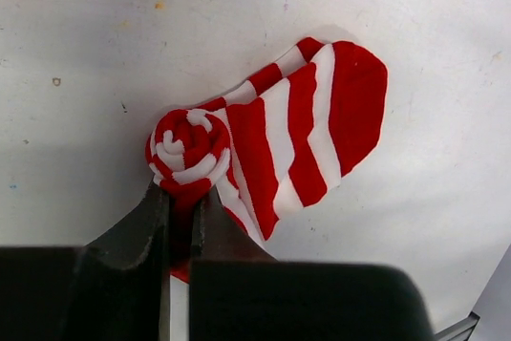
**Does a push to the right in the image carry the small roll located at (x=188, y=152) away from or toward the red-and-white striped sock located at (x=302, y=124)? Format: JSON**
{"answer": "toward"}

**If the small roll located at (x=188, y=152) drifted to the left in the image, would it gain clearance from the red-and-white striped sock located at (x=302, y=124)? Format: JSON**
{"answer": "yes"}

